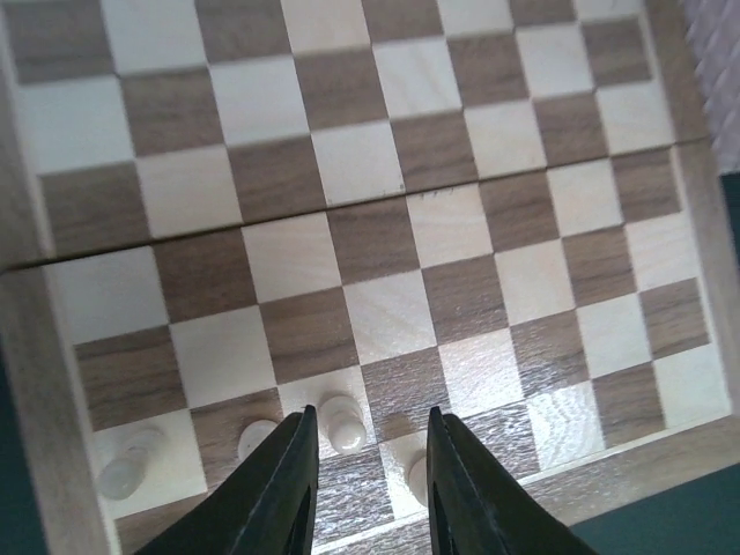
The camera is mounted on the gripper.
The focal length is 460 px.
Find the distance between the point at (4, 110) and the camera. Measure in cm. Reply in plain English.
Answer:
Seen from the camera, the point at (4, 110) lies at a depth of 14.7 cm.
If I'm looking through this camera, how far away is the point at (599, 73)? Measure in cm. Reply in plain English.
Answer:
The range from the camera to the point at (599, 73) is 19.1 cm.
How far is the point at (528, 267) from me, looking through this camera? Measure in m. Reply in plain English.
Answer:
From the viewpoint of this photo, the point at (528, 267) is 0.181 m away.
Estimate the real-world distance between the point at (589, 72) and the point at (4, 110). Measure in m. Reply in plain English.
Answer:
The distance separating the point at (589, 72) and the point at (4, 110) is roughly 0.219 m.
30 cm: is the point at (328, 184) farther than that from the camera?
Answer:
nope
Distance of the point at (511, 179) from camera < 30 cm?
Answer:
yep
